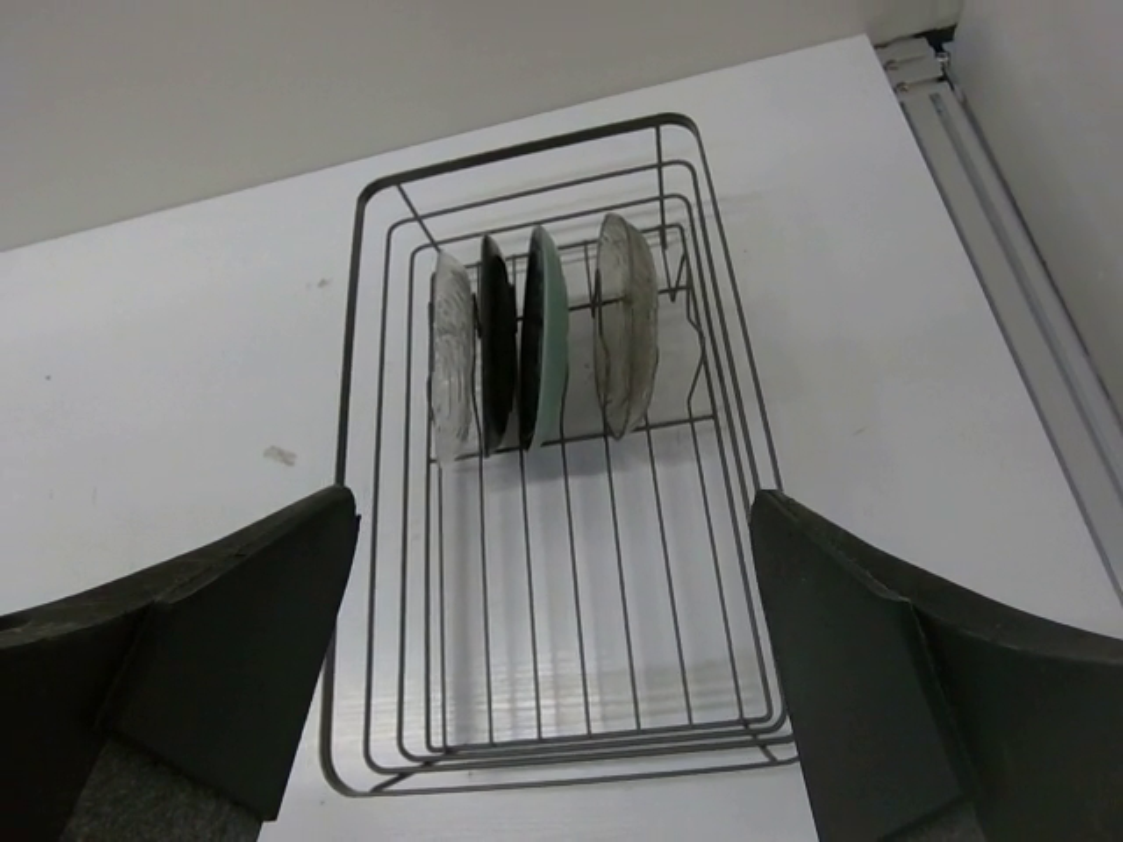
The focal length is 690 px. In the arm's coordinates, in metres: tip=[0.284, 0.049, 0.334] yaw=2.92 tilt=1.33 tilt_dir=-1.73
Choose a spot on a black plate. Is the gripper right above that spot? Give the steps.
Black plate: pixel (497, 293)
Where the gripper would land: (690, 665)
Gap right in the image ≈ -0.098 m
Gap up in the image ≈ 0.216 m
Image right, in the arm's axes = (cos(yaw), sin(yaw)) = (cos(2.92), sin(2.92)) = (-0.976, 0.220)
Image up, in the arm's axes = (-sin(yaw), cos(yaw)) = (-0.220, -0.976)
Move = gap right · image right + gap up · image up = -0.098 · (-0.976, 0.220) + 0.216 · (-0.220, -0.976) = (0.048, -0.232) m
Goal = tip + move = (0.284, 0.049) + (0.048, -0.232) = (0.332, -0.183) m
Length of the move = √(0.048² + (-0.232)²) = 0.237 m
Lined up (within 0.02 m)? 0.237 ≥ 0.02, so no
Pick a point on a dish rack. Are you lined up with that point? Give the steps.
Dish rack: pixel (558, 630)
Where the gripper would land: (690, 665)
Gap right in the image ≈ -0.084 m
Gap up in the image ≈ 0.023 m
Image right, in the arm's axes = (cos(yaw), sin(yaw)) = (cos(2.92), sin(2.92)) = (-0.976, 0.220)
Image up, in the arm's axes = (-sin(yaw), cos(yaw)) = (-0.220, -0.976)
Move = gap right · image right + gap up · image up = -0.084 · (-0.976, 0.220) + 0.023 · (-0.220, -0.976) = (0.077, -0.041) m
Goal = tip + move = (0.284, 0.049) + (0.077, -0.041) = (0.361, 0.008) m
Length of the move = √(0.077² + (-0.041)²) = 0.087 m
Lined up (within 0.02 m)? 0.087 ≥ 0.02, so no
